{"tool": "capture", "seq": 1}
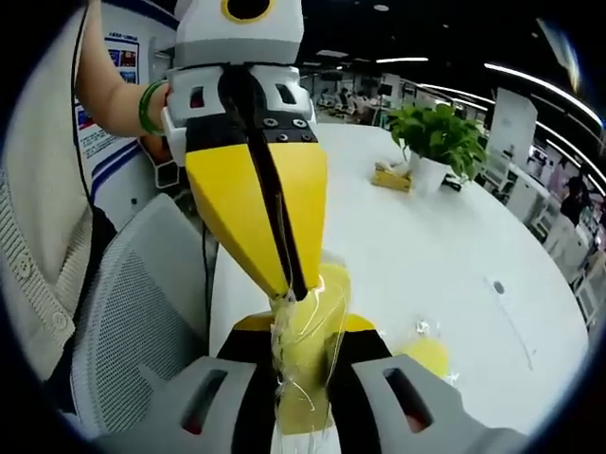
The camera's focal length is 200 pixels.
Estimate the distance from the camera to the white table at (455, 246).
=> 0.408 m
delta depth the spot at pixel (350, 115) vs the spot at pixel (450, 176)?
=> 4.252 m
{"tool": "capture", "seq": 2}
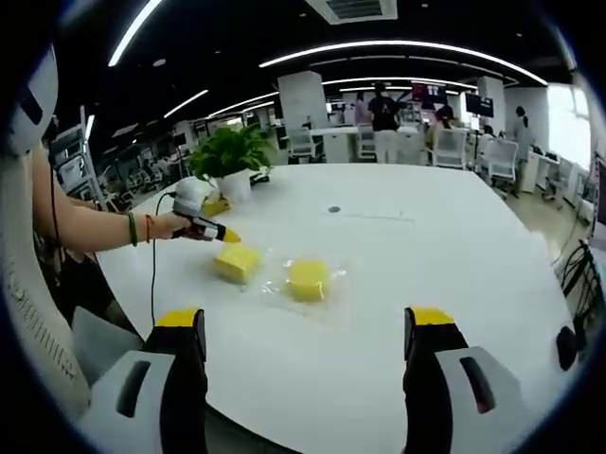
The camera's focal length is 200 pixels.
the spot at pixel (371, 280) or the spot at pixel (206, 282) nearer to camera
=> the spot at pixel (371, 280)
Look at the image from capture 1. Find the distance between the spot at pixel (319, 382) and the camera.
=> 0.061 m
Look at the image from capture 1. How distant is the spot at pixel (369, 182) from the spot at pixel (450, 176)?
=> 0.455 m
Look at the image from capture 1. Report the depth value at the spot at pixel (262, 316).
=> 0.088 m
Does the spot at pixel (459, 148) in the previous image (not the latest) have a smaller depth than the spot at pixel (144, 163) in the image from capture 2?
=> yes
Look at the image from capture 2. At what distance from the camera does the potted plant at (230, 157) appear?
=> 0.674 m
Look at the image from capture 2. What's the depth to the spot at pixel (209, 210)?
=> 0.731 m
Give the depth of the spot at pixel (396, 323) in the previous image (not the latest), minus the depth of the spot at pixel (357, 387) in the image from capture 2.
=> 0.075 m
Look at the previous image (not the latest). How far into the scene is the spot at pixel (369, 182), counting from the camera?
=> 0.660 m
